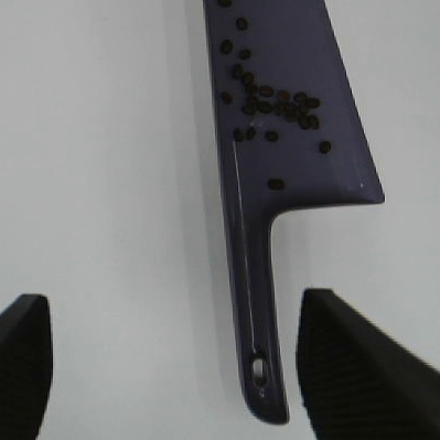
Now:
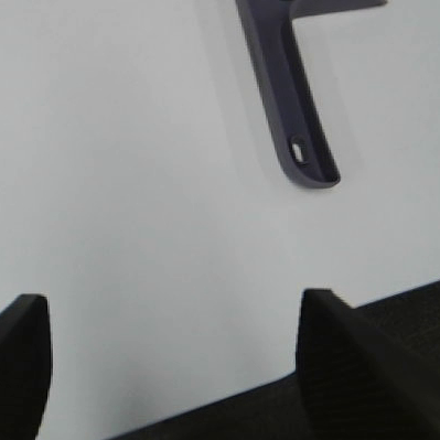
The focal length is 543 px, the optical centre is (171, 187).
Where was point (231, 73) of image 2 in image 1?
[207, 272]
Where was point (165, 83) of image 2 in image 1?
[143, 280]
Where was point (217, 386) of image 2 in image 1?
out of view
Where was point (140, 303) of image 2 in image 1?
out of view
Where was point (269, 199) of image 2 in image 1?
[225, 406]
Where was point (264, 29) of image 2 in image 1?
[246, 226]
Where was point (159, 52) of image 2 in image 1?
[140, 246]
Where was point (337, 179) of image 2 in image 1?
[287, 406]
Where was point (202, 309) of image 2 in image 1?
out of view
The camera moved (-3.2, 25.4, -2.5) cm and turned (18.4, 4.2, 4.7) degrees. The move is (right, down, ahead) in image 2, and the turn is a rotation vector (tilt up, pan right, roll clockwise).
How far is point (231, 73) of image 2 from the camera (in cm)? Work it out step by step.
Match in image 1: (207, 272)
Lens distortion: small
With the camera's turn undone = (207, 272) rotated by (-18.4, -4.2, -4.7) degrees = (184, 464)
Disparity in y = 464 - 73 = 391 px
Pixels from centre = 464 - 187 = 277 px
Depth = (focal length * move down - pixels from centre * move ahead) / disparity = (543 * 25.4 - 277 * (-2.5)) / 391 = (13792.2 - (-692.5)) / 391 = 14484.7 / 391 = 37.0 cm
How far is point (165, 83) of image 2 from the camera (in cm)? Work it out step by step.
Match in image 1: (143, 280)
Lens distortion: small
With the camera's turn undone = (143, 280) rotated by (-18.4, -4.2, -4.7) degrees = (113, 482)
Disparity in y = 482 - 83 = 399 px
Pixels from centre = 482 - 187 = 295 px
Depth = (focal length * move down - pixels from centre * move ahead) / disparity = (543 * 25.4 - 295 * (-2.5)) / 399 = (13792.2 - (-737.5)) / 399 = 14529.7 / 399 = 36.4 cm
